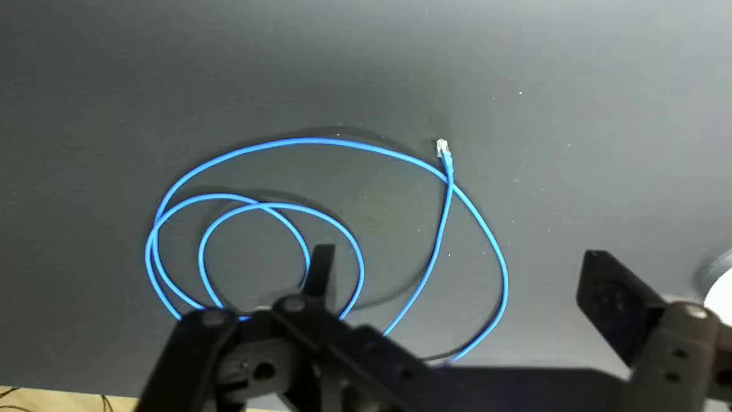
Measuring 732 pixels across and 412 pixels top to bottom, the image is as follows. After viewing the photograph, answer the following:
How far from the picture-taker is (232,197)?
55.2 cm

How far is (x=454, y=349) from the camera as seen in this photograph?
0.673 m

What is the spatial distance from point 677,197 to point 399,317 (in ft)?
1.266

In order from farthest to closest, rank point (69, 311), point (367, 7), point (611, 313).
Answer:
point (69, 311) → point (367, 7) → point (611, 313)

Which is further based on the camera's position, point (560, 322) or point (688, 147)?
point (560, 322)

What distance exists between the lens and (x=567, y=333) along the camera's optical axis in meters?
0.654

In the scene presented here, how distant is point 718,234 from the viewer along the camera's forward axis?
1.883 feet

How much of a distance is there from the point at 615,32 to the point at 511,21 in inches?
4.27

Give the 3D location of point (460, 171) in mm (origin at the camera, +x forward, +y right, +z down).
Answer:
(536, 111, -41)

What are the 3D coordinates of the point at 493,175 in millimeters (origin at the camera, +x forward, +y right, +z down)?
(538, 151, -36)

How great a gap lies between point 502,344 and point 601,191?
26.6 cm

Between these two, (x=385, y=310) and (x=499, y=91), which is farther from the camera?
(x=385, y=310)

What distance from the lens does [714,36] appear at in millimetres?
463

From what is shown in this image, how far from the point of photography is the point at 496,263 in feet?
1.964

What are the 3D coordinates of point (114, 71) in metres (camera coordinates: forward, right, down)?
(0.487, -0.264, -0.141)

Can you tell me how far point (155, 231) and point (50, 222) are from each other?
130 mm

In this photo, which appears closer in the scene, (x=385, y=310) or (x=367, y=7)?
(x=367, y=7)

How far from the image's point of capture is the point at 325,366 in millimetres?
95

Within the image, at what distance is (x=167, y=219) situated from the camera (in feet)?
1.871

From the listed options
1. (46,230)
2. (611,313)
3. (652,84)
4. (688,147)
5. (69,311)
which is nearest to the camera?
(611,313)

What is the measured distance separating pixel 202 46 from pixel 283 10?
0.303 feet

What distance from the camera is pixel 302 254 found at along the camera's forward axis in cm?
59.4

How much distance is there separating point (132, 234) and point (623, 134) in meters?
0.603
